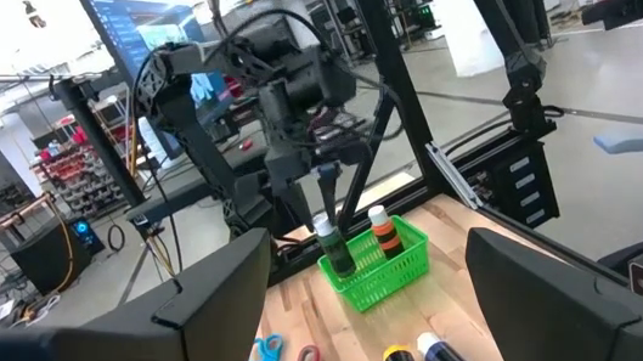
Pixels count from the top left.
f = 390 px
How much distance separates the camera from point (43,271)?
151.1 in
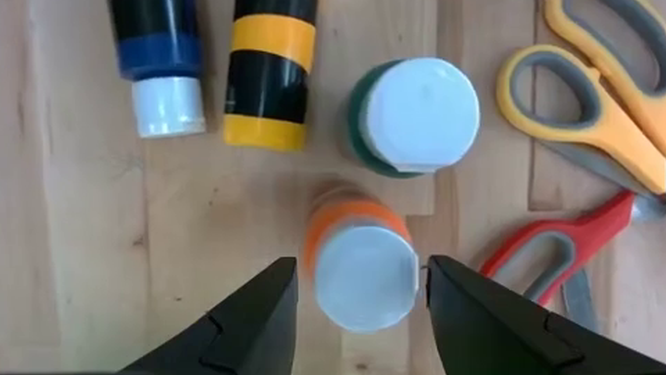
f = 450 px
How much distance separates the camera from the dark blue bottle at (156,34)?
6.6 in
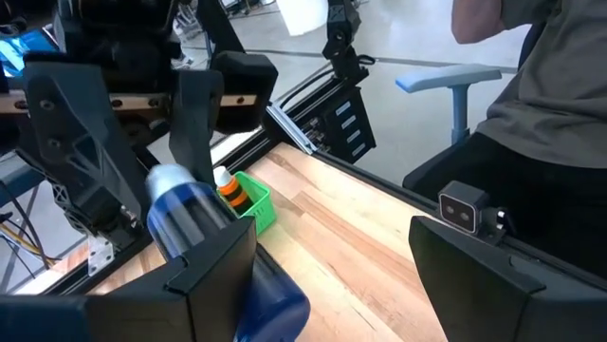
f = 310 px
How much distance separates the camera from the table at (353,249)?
15.7 in
